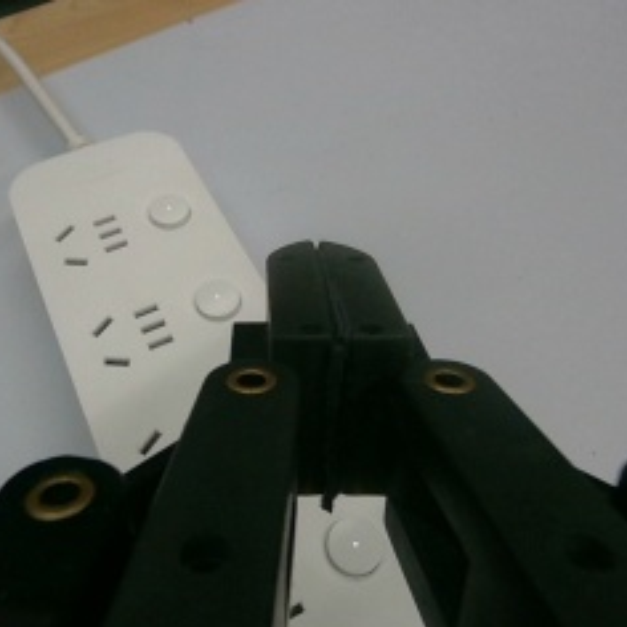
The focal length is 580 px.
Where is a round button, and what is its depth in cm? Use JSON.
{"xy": [354, 540], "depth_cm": 14.3}
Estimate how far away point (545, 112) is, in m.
0.287
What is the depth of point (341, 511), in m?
0.148
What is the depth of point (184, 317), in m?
0.180
